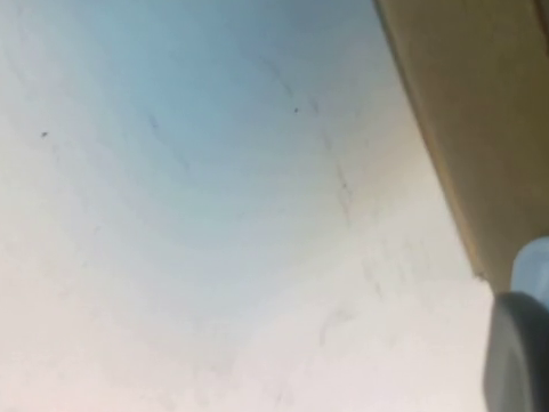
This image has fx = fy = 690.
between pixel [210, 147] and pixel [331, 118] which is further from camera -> Pixel [331, 118].
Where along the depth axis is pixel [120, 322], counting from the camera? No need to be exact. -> 0.25 m.
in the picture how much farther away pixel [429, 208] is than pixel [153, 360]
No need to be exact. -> 0.12 m.
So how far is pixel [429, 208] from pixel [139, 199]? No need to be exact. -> 0.18 m.
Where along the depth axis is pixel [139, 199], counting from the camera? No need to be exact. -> 0.26 m.
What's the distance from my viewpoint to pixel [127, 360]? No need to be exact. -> 0.25 m.
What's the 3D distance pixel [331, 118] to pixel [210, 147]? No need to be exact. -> 0.07 m.
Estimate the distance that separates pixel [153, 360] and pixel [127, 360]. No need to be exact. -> 0.01 m.
